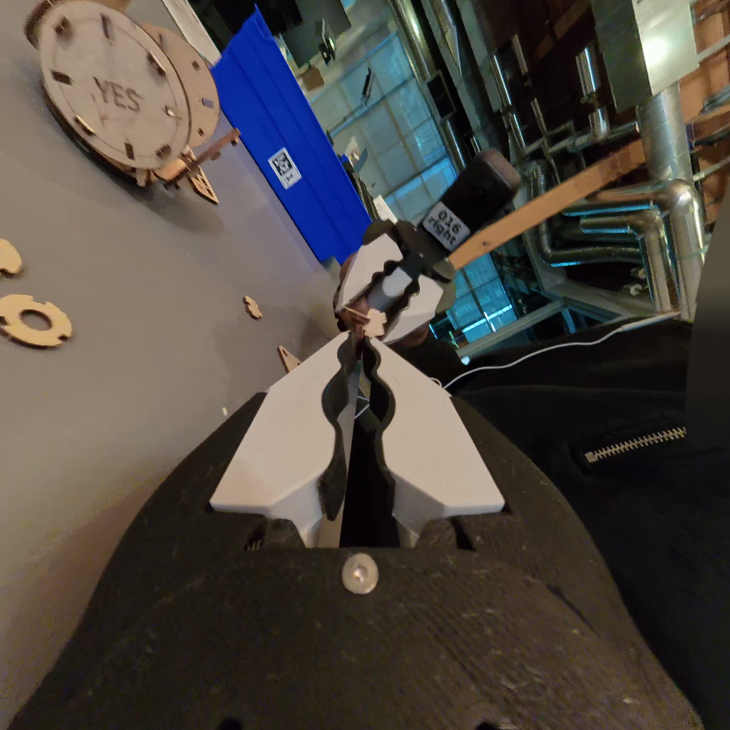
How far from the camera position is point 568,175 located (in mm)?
3533

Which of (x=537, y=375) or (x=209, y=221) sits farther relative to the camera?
(x=537, y=375)

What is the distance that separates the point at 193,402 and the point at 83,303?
0.052 m

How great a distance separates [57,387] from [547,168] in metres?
4.667

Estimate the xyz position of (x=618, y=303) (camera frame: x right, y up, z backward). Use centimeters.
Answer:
(253.7, 61.9, -306.7)

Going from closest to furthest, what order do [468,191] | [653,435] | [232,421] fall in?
[232,421] < [653,435] < [468,191]

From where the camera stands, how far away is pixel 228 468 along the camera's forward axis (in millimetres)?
72

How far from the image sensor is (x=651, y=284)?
2.394 m

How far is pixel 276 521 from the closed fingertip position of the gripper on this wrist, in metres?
0.104

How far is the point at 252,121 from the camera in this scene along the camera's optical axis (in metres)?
0.408

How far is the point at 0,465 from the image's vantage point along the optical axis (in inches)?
2.89

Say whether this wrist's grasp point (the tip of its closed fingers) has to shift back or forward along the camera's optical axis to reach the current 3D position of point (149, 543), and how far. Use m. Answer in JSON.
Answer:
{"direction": "back", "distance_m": 0.095}

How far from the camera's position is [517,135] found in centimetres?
373.3

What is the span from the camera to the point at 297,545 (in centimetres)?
5.7

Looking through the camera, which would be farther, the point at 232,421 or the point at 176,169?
the point at 176,169

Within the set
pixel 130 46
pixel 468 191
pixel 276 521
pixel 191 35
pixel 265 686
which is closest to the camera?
pixel 265 686

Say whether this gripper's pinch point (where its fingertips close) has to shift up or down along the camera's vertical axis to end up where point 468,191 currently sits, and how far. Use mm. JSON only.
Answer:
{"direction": "up", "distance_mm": 127}

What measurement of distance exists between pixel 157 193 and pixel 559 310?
4.506 metres

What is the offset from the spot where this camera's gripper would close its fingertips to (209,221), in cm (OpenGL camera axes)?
(-11.6, 9.2, -7.5)

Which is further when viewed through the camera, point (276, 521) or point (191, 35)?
point (191, 35)

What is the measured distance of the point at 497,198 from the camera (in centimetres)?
24.1

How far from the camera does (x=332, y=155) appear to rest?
0.417 metres

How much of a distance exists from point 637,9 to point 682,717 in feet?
9.970

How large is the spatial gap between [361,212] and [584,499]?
425mm

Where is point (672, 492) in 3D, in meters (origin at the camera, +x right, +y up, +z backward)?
(0.172, -0.071, -0.171)

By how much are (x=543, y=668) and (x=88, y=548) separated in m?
0.104

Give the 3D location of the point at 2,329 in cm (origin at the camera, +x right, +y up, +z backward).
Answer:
(-10.0, 1.0, -8.4)
